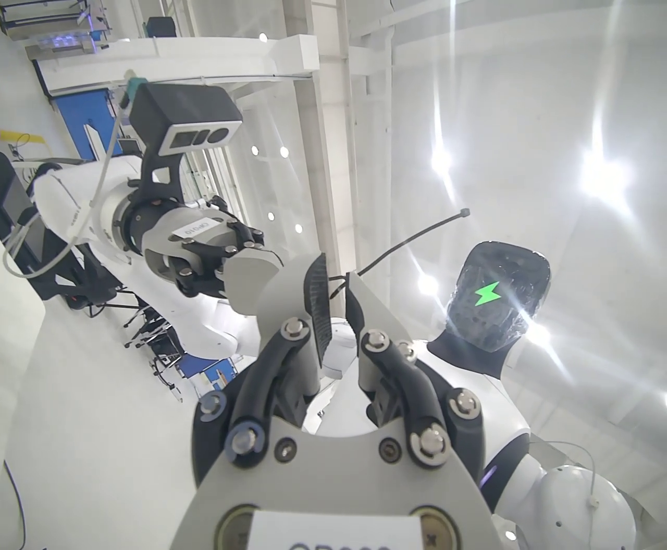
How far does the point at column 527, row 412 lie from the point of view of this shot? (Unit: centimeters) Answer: It's roughly 369.7 cm from the lens.
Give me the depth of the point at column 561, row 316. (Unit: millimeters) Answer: It's roughly 2912 mm from the lens.
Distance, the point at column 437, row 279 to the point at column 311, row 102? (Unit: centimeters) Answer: My estimate is 330.5 cm.
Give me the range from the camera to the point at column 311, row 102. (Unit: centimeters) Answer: 366.9 cm, roughly.
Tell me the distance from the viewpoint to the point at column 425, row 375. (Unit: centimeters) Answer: 7.9 cm.
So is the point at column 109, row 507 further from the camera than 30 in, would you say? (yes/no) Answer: yes
